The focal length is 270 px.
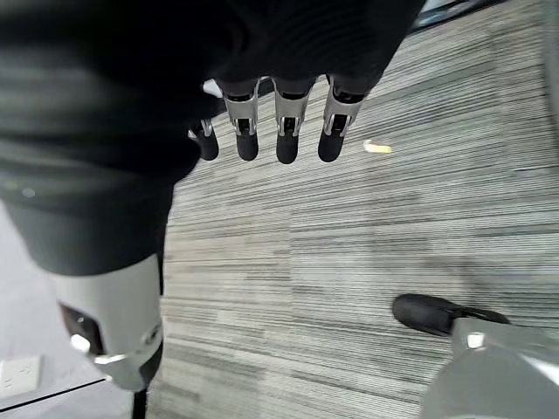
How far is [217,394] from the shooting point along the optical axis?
85.8 centimetres

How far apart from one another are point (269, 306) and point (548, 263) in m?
0.599

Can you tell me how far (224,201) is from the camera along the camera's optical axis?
94.2 cm

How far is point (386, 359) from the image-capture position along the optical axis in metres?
0.603

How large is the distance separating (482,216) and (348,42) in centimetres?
62.2

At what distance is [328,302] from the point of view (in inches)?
27.24

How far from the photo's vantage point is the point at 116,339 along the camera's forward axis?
0.072m

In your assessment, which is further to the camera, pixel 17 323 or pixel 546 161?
pixel 17 323

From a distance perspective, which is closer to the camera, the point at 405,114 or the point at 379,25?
the point at 379,25

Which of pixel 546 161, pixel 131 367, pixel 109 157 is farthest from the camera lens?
pixel 546 161

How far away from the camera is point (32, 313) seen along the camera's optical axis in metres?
0.716

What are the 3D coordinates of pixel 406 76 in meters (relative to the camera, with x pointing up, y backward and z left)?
(0.345, -0.656, -0.335)

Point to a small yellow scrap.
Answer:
(377, 147)

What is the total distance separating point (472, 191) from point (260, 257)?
0.536 metres

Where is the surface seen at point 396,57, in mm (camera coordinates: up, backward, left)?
(403, -676, -320)

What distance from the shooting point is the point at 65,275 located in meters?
0.063

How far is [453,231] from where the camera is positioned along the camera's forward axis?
1.857 ft

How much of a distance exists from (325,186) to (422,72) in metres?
0.335
